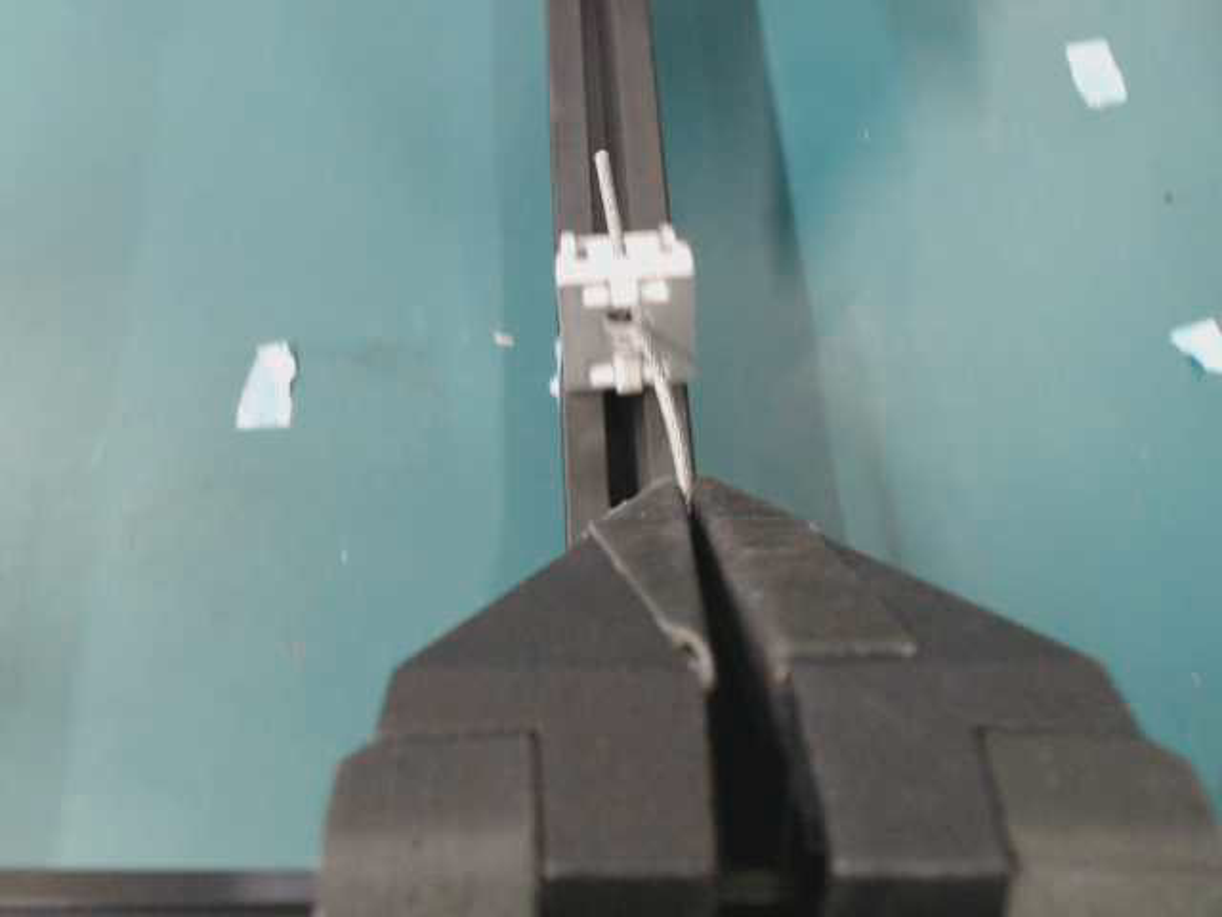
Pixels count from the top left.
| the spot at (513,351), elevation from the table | 0.000 metres |
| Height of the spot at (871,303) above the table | 0.000 metres |
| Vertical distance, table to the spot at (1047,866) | 0.135 metres |
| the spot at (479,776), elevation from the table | 0.134 metres |
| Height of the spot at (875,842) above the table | 0.134 metres |
